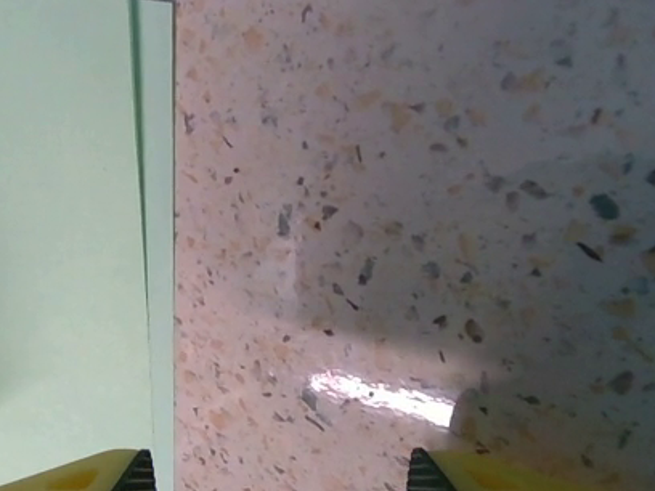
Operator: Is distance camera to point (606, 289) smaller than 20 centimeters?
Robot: yep
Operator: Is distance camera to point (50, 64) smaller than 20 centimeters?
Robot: yep
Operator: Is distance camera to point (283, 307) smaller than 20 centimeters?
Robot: yep
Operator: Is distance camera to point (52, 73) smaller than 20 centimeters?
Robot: yep
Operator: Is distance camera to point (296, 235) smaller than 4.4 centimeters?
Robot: nope
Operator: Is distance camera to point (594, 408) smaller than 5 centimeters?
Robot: nope
